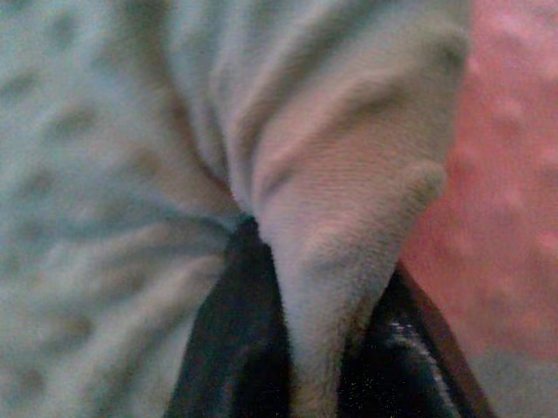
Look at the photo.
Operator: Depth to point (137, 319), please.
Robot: 8.5 centimetres
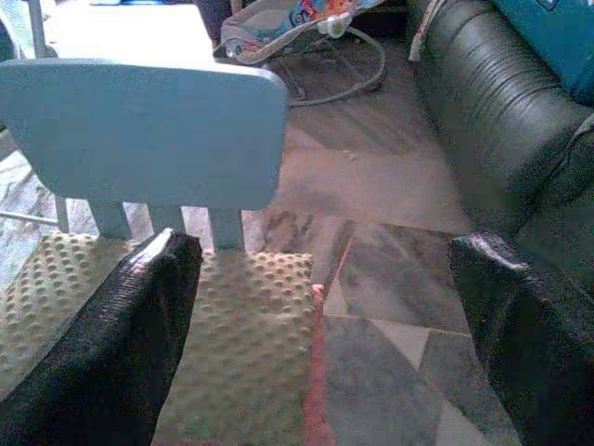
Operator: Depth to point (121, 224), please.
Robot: 55.9 centimetres
